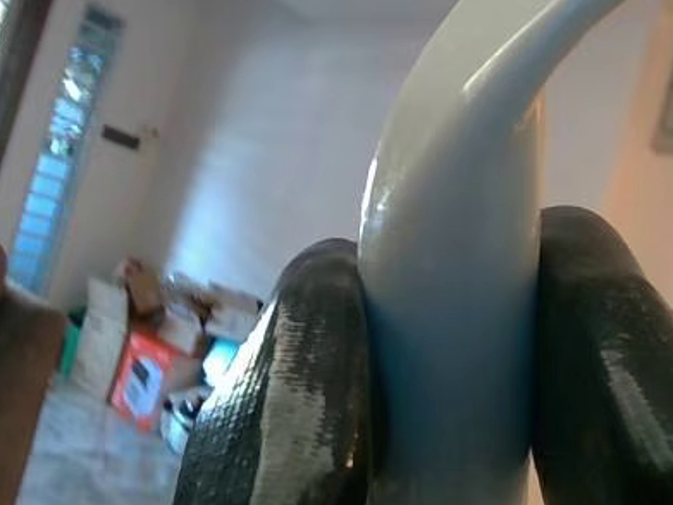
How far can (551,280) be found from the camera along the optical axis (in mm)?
73

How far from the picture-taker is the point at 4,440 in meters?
0.883

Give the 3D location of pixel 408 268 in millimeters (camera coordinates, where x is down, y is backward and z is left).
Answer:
(2, -74, -8)

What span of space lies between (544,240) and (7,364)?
0.926 meters

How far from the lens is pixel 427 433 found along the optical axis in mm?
83

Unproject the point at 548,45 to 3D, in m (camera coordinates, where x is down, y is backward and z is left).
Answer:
(-0.020, -0.067, -0.020)

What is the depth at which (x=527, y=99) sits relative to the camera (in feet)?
0.226

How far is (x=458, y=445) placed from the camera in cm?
8.4

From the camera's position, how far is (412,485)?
0.087 meters

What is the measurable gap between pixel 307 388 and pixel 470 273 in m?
0.022

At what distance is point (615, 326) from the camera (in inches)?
2.52

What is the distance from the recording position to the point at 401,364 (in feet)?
0.259

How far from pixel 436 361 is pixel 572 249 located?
0.019 meters

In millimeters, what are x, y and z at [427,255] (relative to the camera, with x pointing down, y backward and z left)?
(0, -73, -9)

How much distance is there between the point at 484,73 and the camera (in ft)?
0.222
